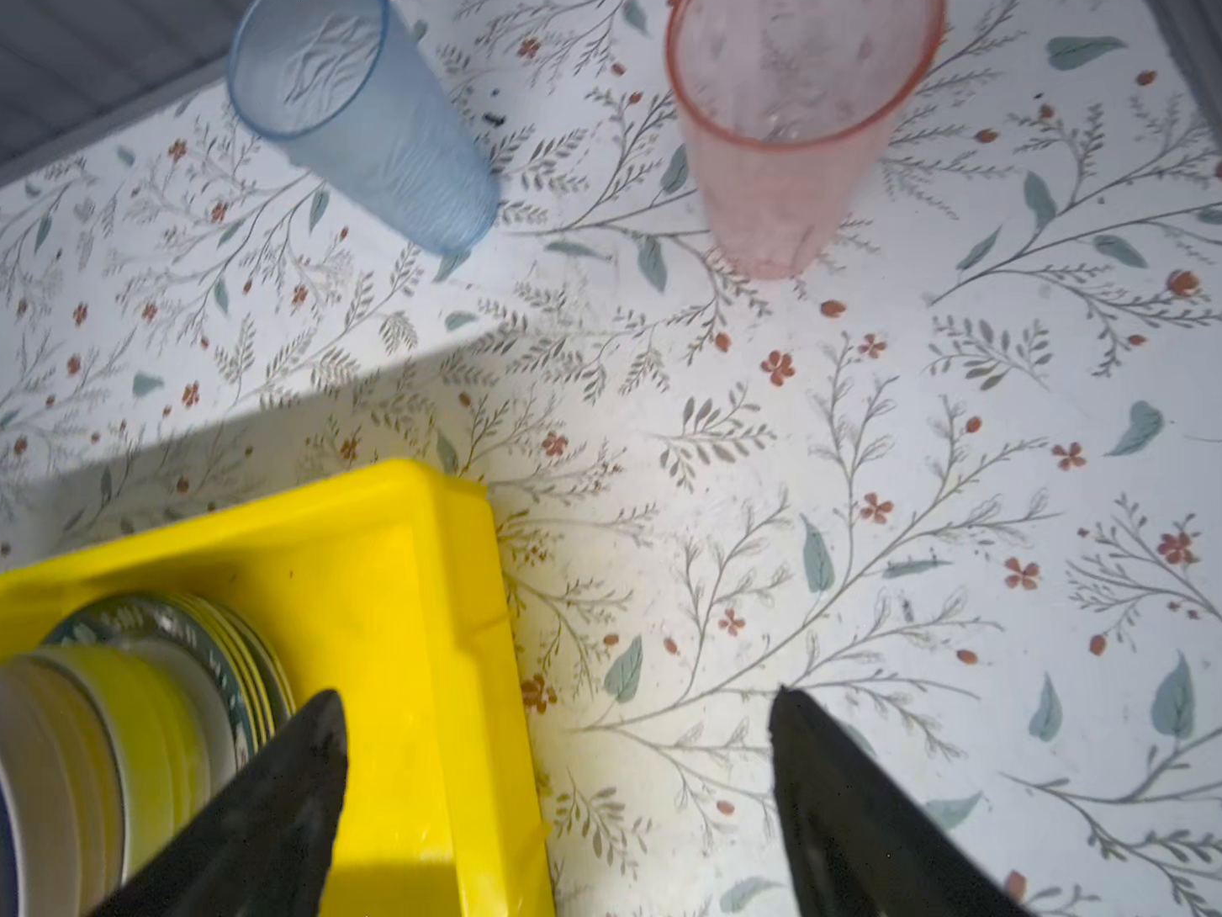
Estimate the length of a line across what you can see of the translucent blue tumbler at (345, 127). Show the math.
True span ≈ 7.5 cm
Opposite edges: (292, 159), (434, 75)
Span in the image = √((434 - 292)² + (159 - 75)²) = 165 px
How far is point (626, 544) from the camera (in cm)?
30.5
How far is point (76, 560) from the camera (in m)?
0.283
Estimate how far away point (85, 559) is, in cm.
28.2
